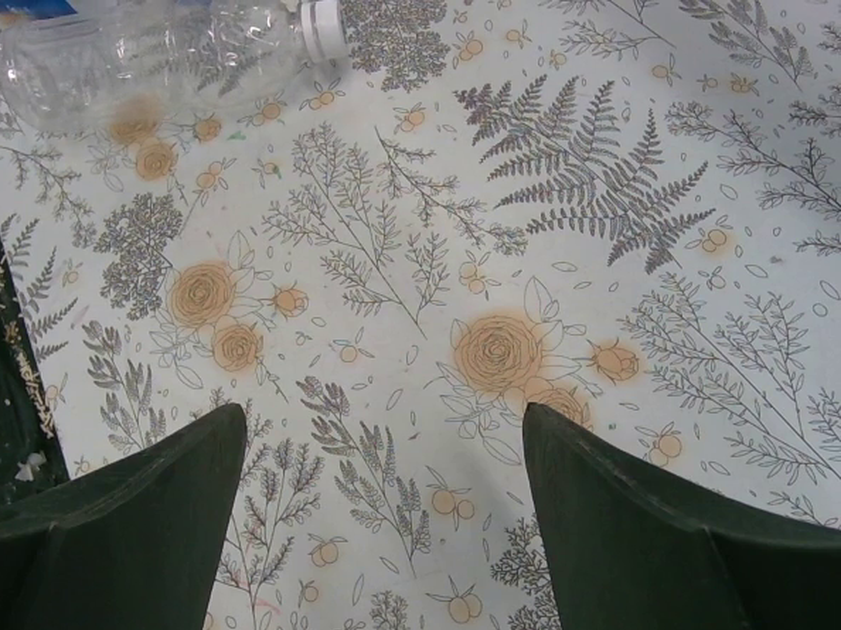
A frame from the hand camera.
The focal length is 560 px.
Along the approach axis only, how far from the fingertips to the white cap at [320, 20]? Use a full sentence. In the gripper's forward direction, the gap from the tips to the white cap at [320, 20] measures 25.2 centimetres.
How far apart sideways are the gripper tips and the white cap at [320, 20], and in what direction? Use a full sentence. The left-right offset of the white cap at [320, 20] with respect to the end effector is 3.7 centimetres left.
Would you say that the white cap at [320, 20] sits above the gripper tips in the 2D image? Yes.
